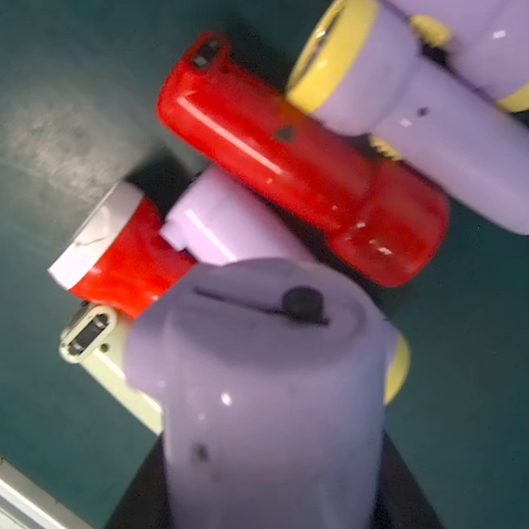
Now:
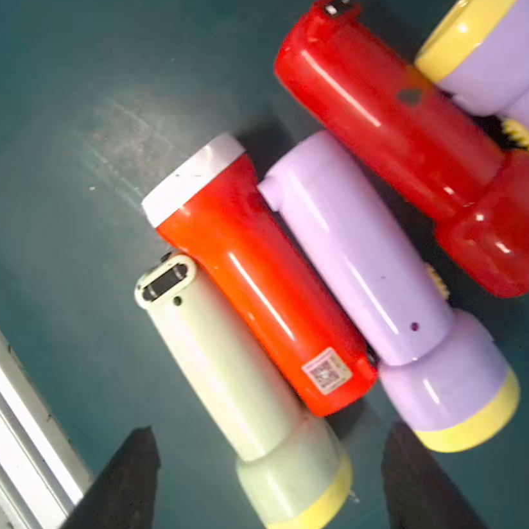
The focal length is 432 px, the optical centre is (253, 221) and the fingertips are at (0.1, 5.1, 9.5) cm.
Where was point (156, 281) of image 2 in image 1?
[79, 336]
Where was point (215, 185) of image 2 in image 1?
[119, 240]
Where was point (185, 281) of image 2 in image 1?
[108, 328]
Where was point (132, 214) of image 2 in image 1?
[42, 262]
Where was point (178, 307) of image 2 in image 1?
[106, 353]
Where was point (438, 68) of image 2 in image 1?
[308, 102]
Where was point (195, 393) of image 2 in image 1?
[139, 421]
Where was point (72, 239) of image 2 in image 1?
out of view
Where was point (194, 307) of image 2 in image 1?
[121, 350]
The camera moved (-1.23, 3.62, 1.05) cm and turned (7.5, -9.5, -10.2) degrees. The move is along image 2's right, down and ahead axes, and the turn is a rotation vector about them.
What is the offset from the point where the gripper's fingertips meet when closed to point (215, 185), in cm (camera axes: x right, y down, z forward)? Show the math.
Same point in image 1: (119, 240)
Lens distortion: small
Corrected for the turn = (119, 240) rotated by (-7.5, 9.5, 10.2) degrees = (187, 278)
Shift in y = 278 − 185 = 93 px
Pixels from centre = 278 − 221 = 57 px
Depth = (focal length × move down − pixels from centre × move ahead) / shift = (432 × 3.62 − 57 × 1.05) / 93 = (1563.84 − 59.85) / 93 = 1503.99 / 93 = 16.2 cm
Right of the camera = (x − centre x) × depth / focal length = (215 − 253) × 16.2 / 432 = -1.4 cm
Down from the camera = (y − centre y) × depth / focal length = (185 − 221) × 16.2 / 432 = -1.3 cm
From the fingertips = (right, down, depth) − fingertips = (-1.4, -1.3, 16.2) − (0.1, 5.1, 9.5) = (-1.5, -6.4, 6.7) cm
Between the fingers? no
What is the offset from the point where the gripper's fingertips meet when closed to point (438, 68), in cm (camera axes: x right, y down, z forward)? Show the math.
Same point in image 1: (308, 102)
Lens distortion: small
Corrected for the turn = (308, 102) rotated by (-7.5, 9.5, 10.2) degrees = (396, 176)
Shift in y = 176 − 68 = 108 px
Pixels from centre = 176 − 221 = -45 px
Depth = (focal length × move down − pixels from centre × move ahead) / shift = (432 × 3.62 − (-45) × 1.05) / 108 = (1563.84 − (-47.25)) / 108 = 1611.09 / 108 = 14.9 cm
Right of the camera ≈ 6.4 cm
Down from the camera ≈ -4.9 cm
From the fingertips = (right, down, depth) − fingertips = (6.4, -4.9, 14.9) − (0.1, 5.1, 9.5) = (6.3, -10.0, 5.4) cm
Between the fingers? no
